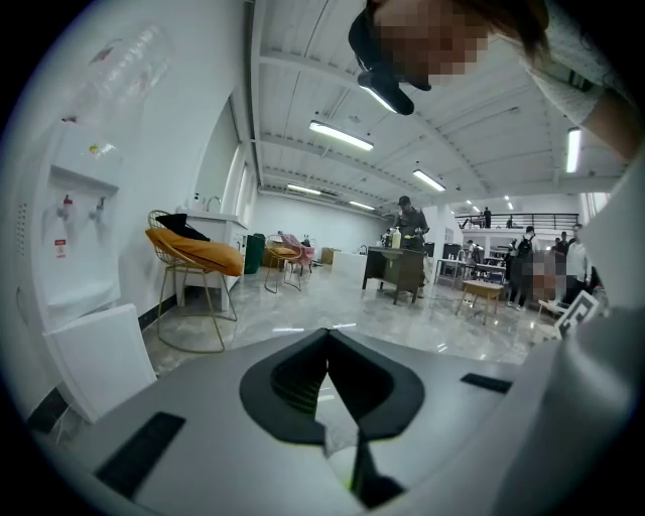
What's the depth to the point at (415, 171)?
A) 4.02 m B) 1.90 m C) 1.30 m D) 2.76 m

D

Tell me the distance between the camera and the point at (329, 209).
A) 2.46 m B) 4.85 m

B

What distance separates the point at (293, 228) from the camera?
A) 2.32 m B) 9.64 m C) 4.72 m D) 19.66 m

C

